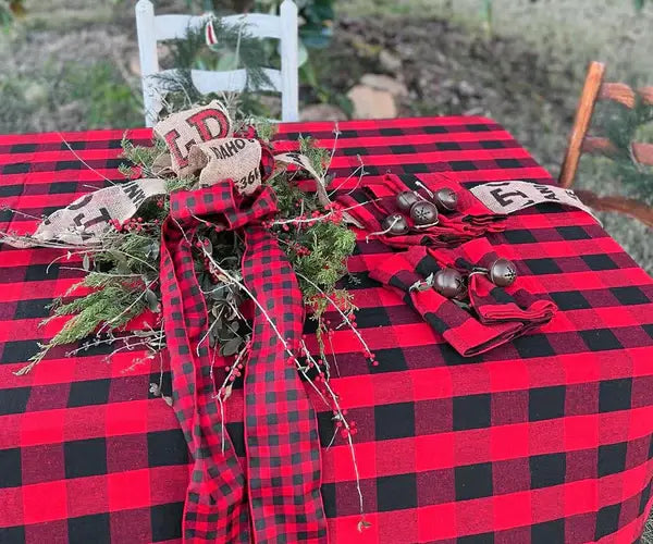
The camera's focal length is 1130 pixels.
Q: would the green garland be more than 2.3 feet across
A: No.
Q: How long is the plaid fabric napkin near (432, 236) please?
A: 1.0 feet.
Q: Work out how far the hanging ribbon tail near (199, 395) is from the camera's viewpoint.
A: 5.6 feet.
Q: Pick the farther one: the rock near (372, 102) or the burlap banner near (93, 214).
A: The rock.
